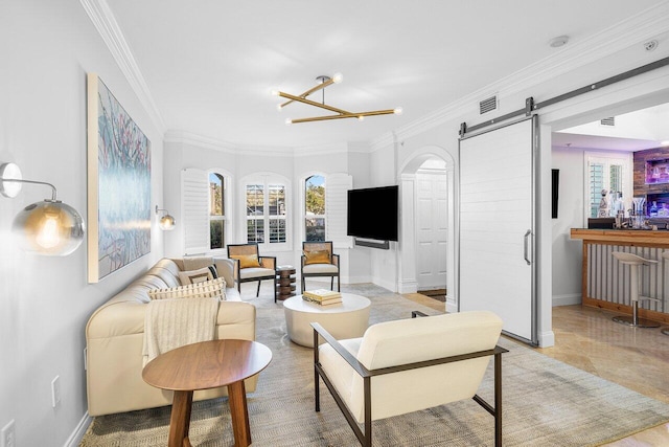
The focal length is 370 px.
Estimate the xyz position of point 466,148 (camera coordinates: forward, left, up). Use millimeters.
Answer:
(4430, -1598, 910)

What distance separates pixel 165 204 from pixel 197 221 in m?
0.58

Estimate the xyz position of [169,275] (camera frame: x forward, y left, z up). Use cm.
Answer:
(392, 176, -56)

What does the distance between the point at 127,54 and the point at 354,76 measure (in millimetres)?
2068

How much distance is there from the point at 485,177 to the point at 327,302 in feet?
7.41

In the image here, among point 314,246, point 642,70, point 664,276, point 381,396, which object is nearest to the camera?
point 381,396

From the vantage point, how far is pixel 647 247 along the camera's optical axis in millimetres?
4387

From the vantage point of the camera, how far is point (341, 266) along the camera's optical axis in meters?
7.00

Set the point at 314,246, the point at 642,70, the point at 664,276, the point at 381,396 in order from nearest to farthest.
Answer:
the point at 381,396 < the point at 642,70 < the point at 664,276 < the point at 314,246

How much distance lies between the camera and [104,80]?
2648 mm

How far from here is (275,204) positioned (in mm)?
7324

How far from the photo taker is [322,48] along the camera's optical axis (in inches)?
122

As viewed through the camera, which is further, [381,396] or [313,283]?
[313,283]

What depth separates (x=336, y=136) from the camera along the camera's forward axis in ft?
21.2

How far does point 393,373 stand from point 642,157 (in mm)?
6317

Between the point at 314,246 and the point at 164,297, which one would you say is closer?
the point at 164,297

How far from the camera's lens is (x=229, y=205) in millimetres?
6926

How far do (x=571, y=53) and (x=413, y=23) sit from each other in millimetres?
1510

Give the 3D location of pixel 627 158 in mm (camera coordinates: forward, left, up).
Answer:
(5793, -4635, 1025)

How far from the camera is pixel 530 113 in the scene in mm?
3562

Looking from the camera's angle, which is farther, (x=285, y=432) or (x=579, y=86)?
(x=579, y=86)

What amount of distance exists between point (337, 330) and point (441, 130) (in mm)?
3090

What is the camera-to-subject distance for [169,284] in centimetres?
368
